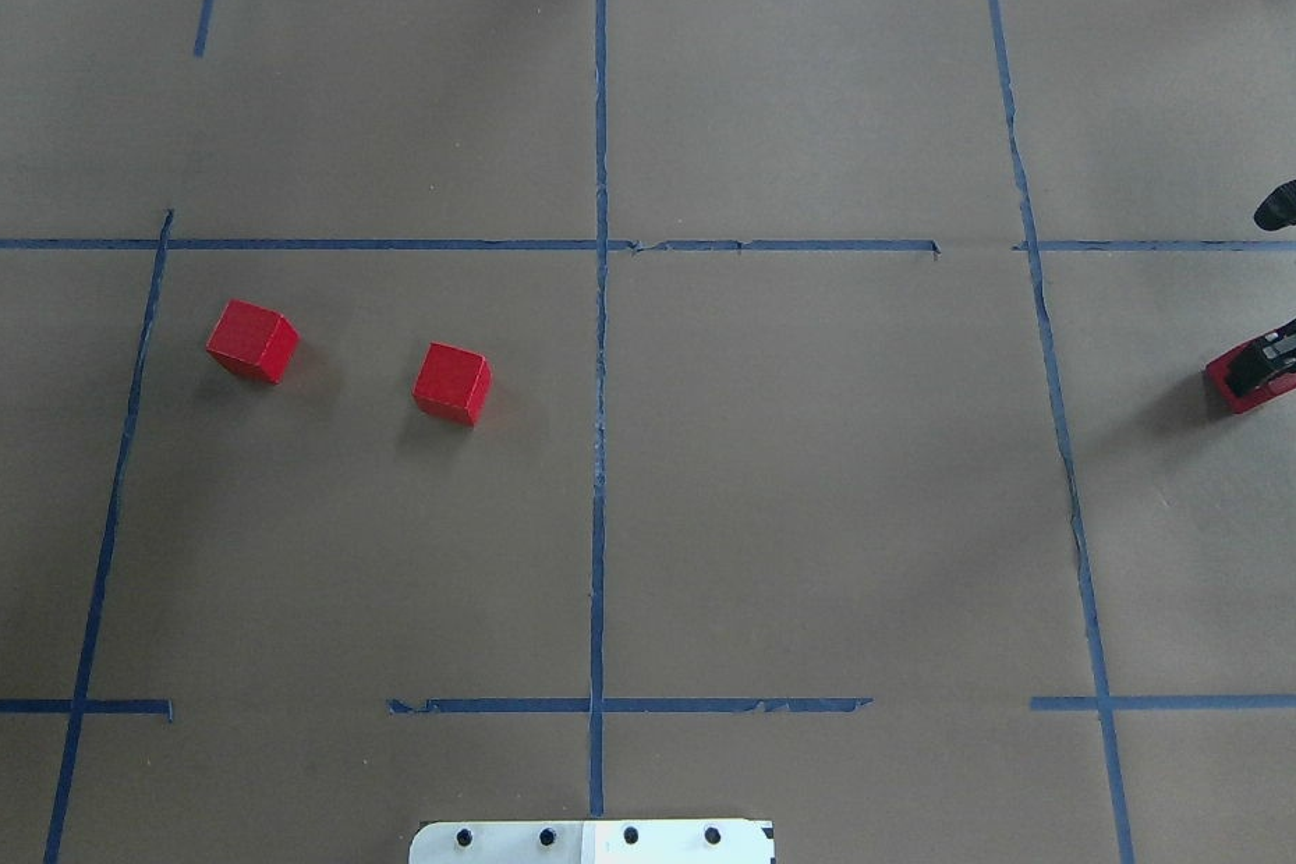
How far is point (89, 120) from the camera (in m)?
0.938
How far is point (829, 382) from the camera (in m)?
0.852
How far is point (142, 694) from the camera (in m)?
0.758
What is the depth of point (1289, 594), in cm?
79.0
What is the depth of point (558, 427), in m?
0.834
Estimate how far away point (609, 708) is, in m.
0.758
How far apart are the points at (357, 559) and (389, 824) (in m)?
0.200
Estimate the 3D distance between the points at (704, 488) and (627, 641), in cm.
14.0
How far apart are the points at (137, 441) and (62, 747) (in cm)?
24.2
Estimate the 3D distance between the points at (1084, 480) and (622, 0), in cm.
63.2
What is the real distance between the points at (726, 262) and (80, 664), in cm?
62.7
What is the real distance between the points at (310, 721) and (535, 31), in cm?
66.8
